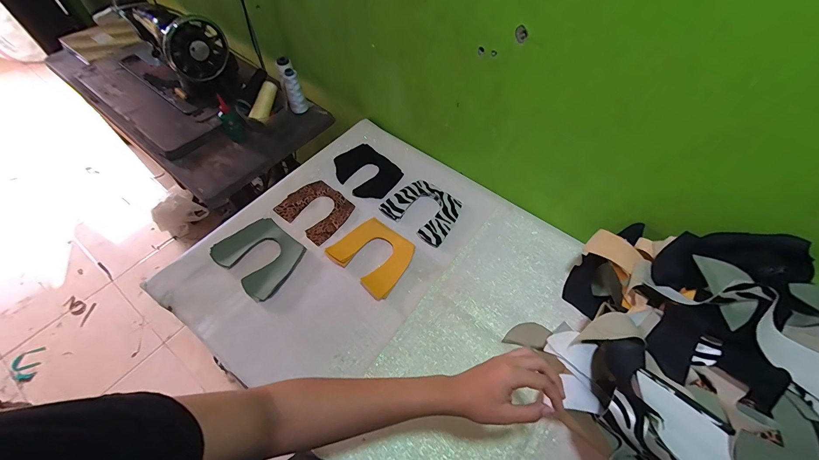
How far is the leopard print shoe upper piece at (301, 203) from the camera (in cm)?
75.4
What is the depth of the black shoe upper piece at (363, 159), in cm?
81.2
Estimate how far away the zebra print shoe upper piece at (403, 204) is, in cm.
74.7
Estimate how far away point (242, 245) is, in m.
0.67
